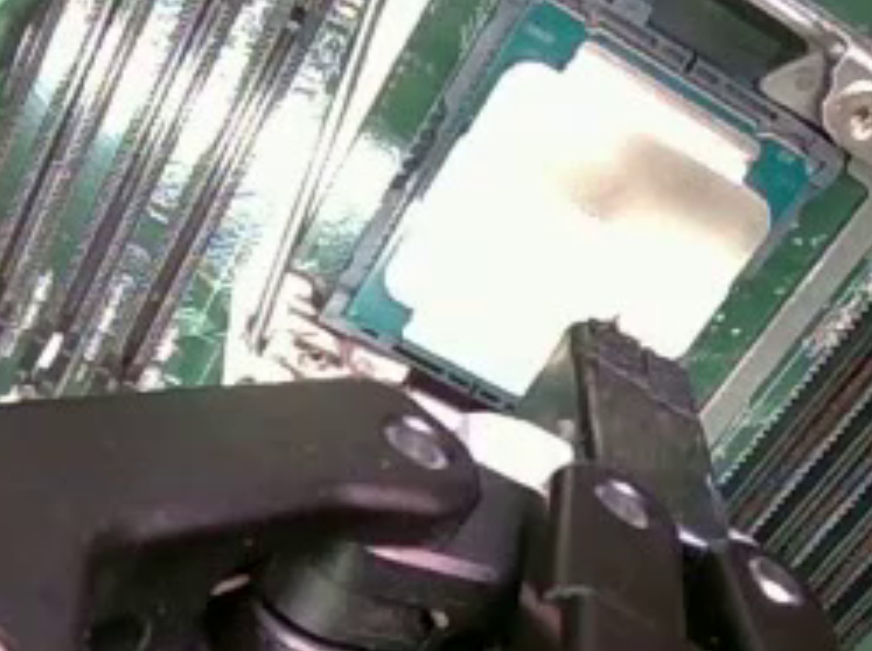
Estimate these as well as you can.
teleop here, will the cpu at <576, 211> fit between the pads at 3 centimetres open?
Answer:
no
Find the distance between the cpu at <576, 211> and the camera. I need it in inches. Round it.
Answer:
7 inches
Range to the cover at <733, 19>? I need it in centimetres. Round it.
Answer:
18 centimetres
